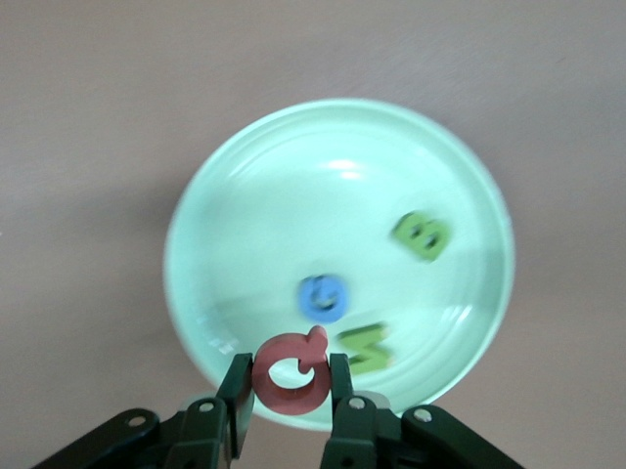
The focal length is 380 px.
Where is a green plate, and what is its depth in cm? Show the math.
Pixel: (309, 194)
Edges: (171, 224), (512, 276)
Size in the image = √((512 − 171)² + (276 − 224)²) = 345 px
Physical size ≈ 19.4 cm
Distance = focal length × physical size / size in the image = 380 × 19.4 / 345 = 21.4 cm
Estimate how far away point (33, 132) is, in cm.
22.0
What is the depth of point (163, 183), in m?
0.228
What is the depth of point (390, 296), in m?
0.243
